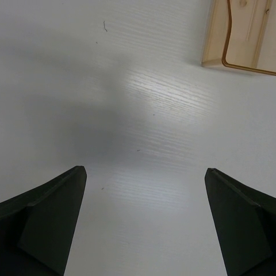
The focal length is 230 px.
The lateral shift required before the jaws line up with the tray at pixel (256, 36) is 134 mm right.
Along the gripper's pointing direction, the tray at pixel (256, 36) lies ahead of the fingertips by 185 mm.
